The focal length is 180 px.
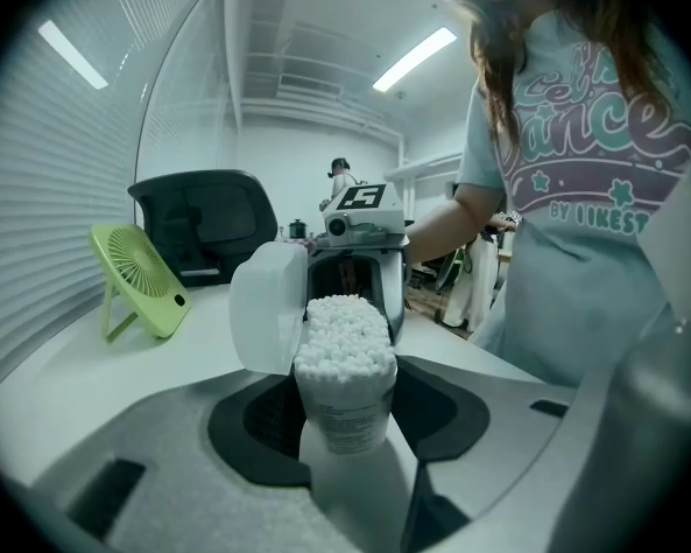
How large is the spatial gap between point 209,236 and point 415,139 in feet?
12.273

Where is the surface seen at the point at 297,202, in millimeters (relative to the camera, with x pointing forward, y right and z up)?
(2535, -735, 1142)

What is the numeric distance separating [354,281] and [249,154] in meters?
2.926

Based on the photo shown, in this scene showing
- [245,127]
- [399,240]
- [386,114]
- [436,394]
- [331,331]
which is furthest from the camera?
[386,114]

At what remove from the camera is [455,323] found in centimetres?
149.1

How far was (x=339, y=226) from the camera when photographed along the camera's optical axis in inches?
7.23

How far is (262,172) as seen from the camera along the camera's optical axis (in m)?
2.201

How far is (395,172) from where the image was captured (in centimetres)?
280.8

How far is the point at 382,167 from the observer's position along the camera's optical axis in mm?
2981

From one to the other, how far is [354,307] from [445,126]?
3.449m

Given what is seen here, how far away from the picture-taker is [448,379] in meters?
0.059

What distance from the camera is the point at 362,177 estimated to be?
9.441 ft

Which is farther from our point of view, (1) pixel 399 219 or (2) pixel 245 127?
(2) pixel 245 127

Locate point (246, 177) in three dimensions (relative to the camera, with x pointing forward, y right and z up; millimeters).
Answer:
(251, -168, 167)

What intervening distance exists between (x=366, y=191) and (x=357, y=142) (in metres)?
3.346

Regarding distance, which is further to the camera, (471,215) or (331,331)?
(471,215)

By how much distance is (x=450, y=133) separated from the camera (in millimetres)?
2014

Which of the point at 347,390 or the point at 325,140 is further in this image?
the point at 325,140

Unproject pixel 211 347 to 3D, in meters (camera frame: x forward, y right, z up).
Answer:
(0.162, -0.149, -0.080)

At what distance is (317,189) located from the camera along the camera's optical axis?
260.8 centimetres

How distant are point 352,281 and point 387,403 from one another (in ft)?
0.429

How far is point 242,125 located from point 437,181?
10.549 ft

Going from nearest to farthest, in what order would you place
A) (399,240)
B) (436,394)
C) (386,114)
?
(436,394) < (399,240) < (386,114)
